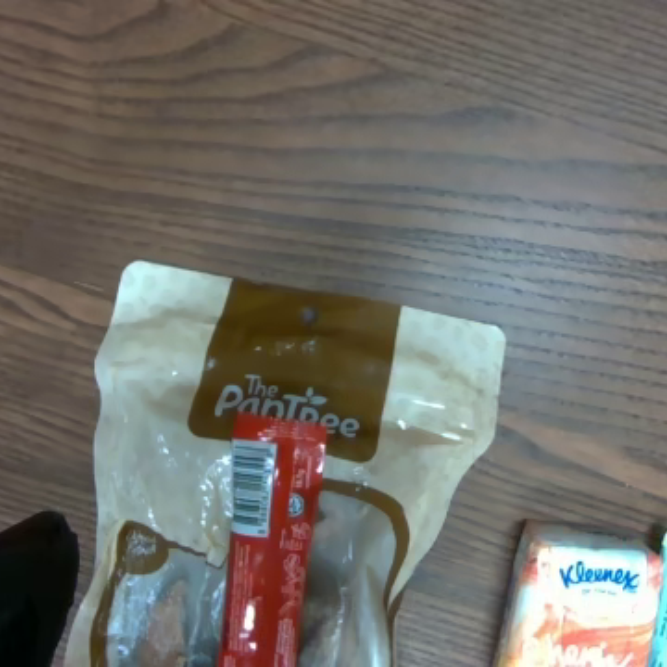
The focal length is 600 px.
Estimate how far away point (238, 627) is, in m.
0.21
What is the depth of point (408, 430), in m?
0.22
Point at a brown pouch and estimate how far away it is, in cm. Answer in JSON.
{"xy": [302, 371], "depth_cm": 22.7}
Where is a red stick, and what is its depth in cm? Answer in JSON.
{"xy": [271, 538], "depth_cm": 20.9}
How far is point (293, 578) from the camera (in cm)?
21.0
